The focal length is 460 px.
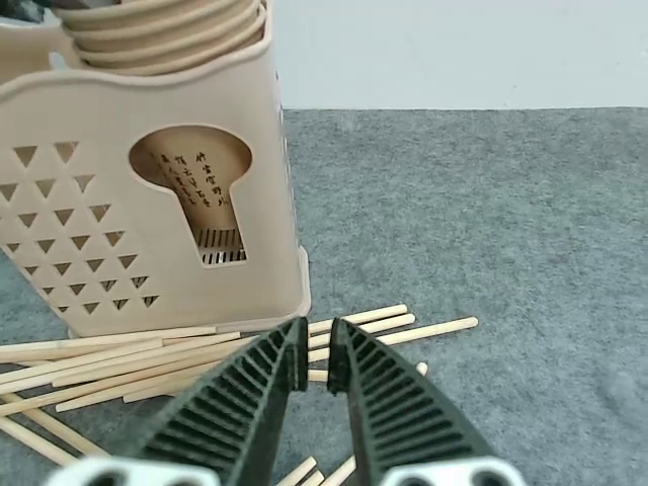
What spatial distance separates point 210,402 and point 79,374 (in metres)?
0.187

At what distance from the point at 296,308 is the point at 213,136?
4.72 inches

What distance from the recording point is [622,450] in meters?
0.204

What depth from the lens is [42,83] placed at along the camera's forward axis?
15.7cm

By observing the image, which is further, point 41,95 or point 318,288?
point 318,288

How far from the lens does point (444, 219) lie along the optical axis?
328mm

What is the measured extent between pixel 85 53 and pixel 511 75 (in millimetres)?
370

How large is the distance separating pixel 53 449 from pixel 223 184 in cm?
15.0

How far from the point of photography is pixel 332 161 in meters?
0.392

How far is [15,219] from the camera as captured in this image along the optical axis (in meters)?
0.197

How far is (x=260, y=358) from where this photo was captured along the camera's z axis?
0.113m

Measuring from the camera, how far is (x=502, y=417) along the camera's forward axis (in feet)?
0.717

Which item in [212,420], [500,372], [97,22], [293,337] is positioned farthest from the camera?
[500,372]

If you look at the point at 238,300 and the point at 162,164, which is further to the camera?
the point at 238,300

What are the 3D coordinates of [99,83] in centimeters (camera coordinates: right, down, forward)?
(-8.2, -5.5, 15.9)

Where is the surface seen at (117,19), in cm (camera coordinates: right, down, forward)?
(-7.0, -7.2, 14.7)

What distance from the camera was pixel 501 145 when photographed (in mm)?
395

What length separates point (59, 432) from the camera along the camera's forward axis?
0.732ft

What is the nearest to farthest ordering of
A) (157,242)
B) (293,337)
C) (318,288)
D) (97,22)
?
(293,337) < (97,22) < (157,242) < (318,288)

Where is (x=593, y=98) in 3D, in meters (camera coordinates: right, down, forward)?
(0.239, -0.134, 0.425)

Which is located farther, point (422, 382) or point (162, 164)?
point (162, 164)

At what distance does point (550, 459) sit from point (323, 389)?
0.108 meters
